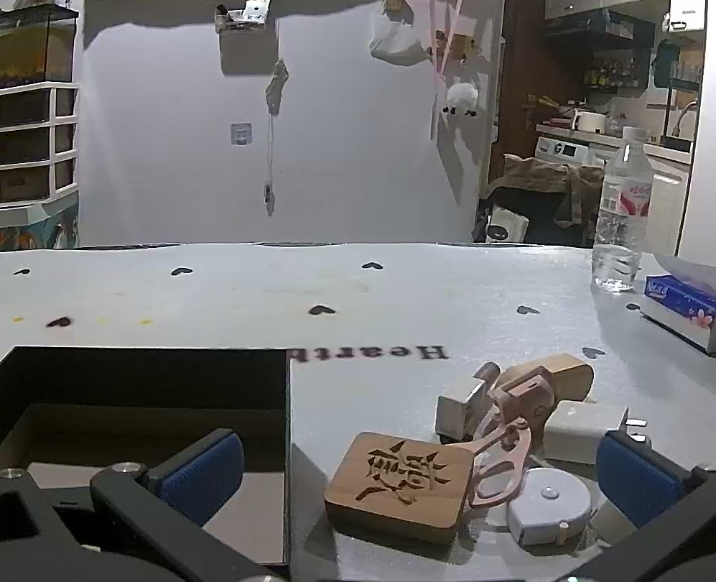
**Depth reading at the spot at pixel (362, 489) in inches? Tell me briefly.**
Maybe 11.1 inches.

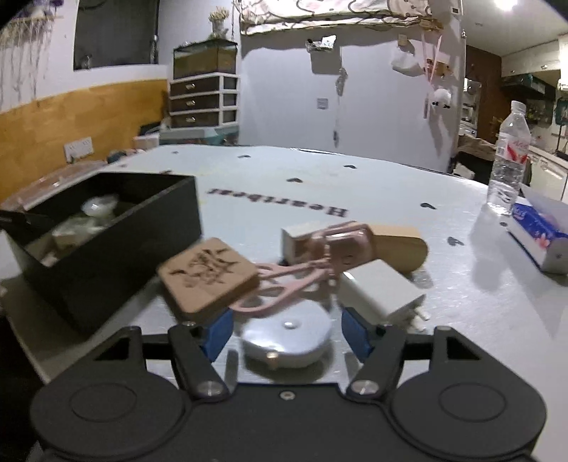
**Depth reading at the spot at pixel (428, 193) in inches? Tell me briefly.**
Maybe 17.0 inches.

